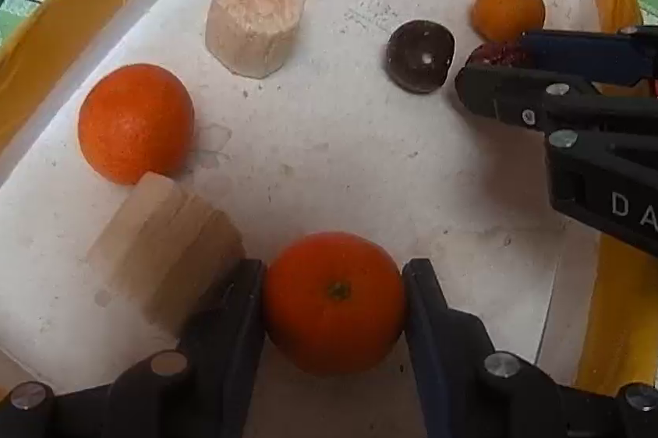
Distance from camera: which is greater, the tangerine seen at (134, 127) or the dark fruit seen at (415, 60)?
The dark fruit.
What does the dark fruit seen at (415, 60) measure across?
24 mm.
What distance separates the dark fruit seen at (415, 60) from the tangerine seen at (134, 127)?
98 mm.
